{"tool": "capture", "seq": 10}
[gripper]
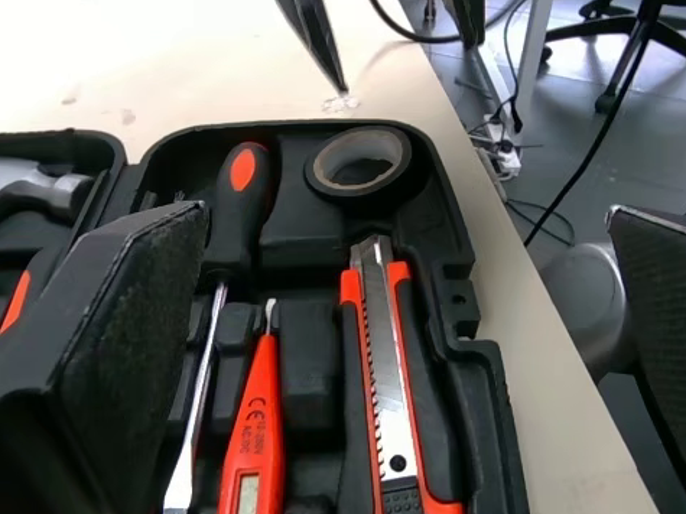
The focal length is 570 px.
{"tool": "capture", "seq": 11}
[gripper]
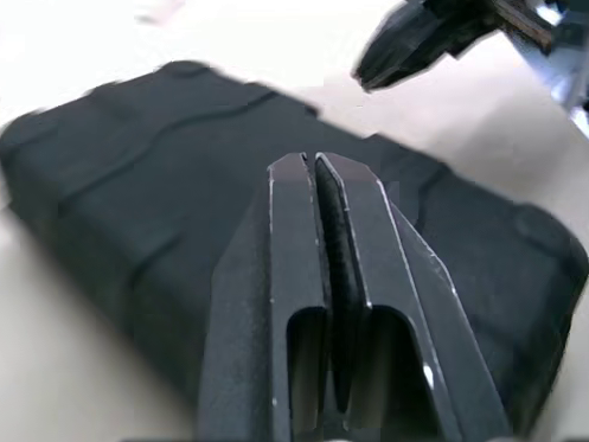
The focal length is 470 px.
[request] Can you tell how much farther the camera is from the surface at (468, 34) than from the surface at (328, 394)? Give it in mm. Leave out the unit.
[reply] 193
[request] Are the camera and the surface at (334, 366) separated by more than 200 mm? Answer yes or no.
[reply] No.
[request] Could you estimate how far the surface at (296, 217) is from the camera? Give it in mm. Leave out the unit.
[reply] 69
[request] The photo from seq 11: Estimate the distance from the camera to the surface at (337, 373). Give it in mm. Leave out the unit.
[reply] 65
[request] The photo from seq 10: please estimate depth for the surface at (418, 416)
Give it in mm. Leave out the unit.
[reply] 182
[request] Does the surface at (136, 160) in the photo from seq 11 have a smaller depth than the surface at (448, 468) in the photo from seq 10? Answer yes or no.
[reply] No.
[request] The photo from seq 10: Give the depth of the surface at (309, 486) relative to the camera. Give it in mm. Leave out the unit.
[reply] 182
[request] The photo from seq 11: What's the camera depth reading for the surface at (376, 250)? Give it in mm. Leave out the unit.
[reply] 64
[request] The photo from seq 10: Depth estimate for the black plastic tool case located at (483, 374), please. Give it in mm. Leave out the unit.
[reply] 190
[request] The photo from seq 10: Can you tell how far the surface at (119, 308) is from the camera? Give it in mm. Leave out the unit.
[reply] 67
